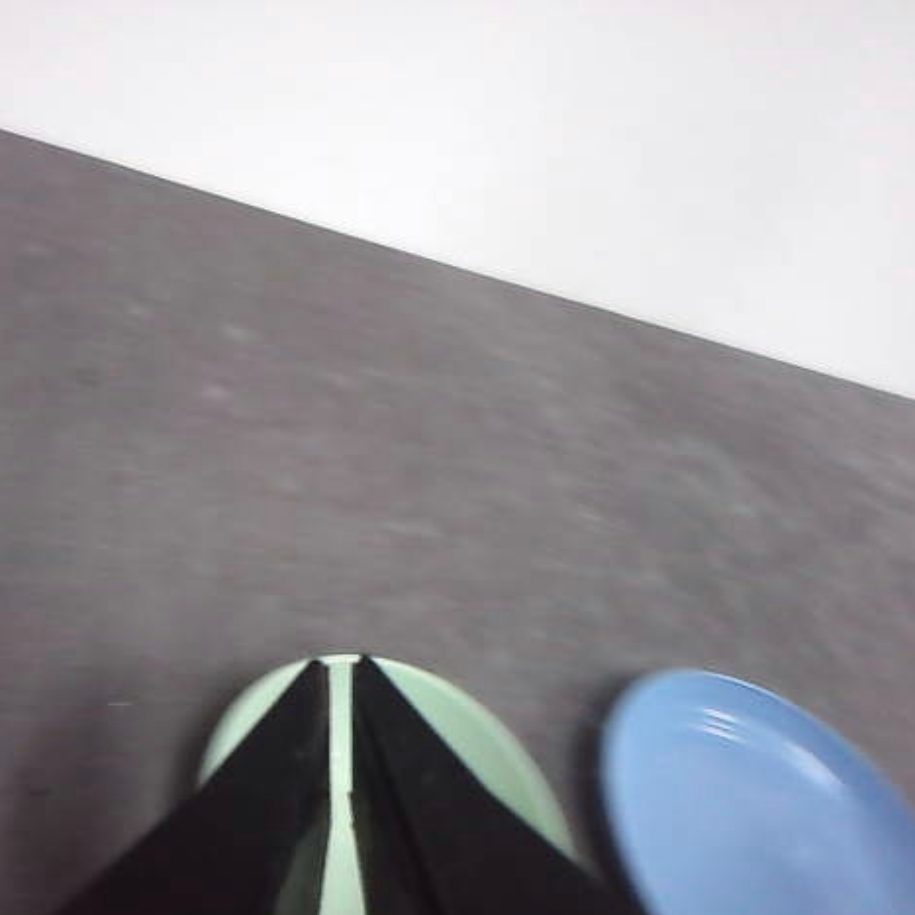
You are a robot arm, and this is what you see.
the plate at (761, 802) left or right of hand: right
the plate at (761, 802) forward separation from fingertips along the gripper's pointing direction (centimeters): 26.0
